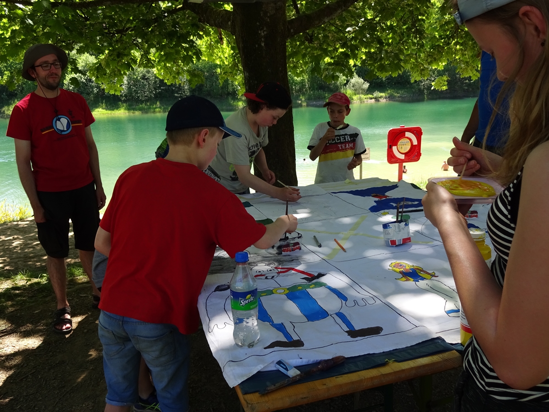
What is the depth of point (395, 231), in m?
2.412
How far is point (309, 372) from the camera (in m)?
1.275
